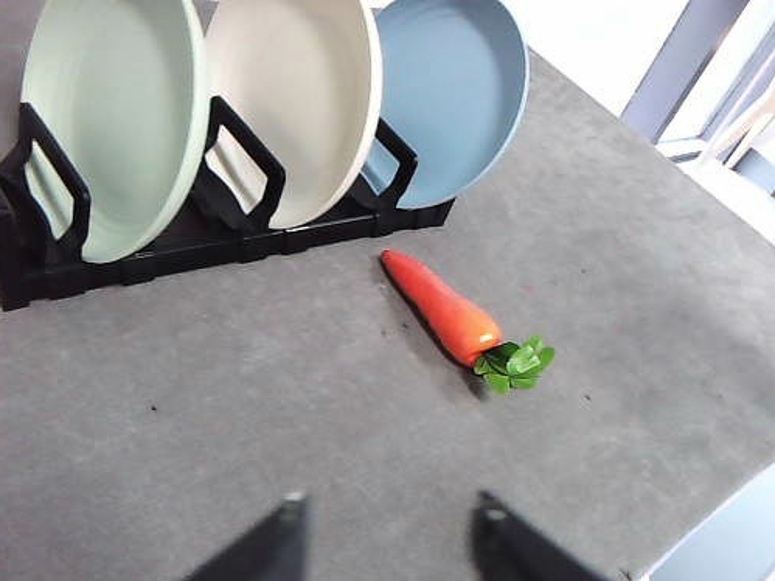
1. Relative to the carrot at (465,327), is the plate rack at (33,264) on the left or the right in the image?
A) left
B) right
A
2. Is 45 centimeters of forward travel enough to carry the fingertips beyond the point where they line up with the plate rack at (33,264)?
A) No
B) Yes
B
